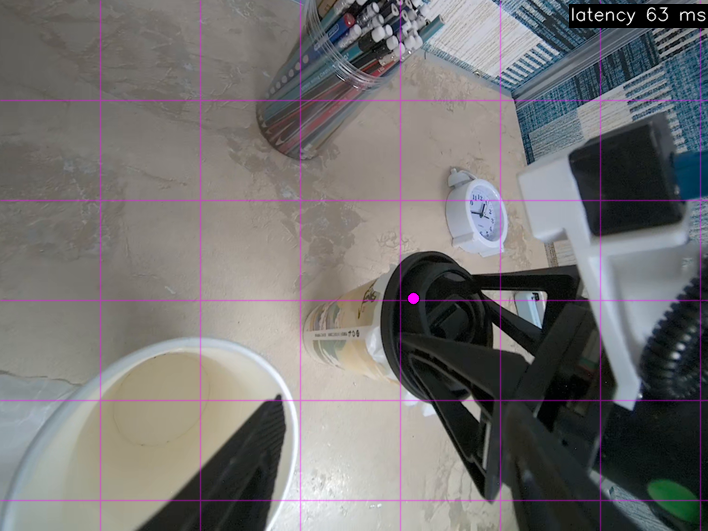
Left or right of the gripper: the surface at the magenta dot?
Right

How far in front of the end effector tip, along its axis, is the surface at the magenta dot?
9.7 centimetres

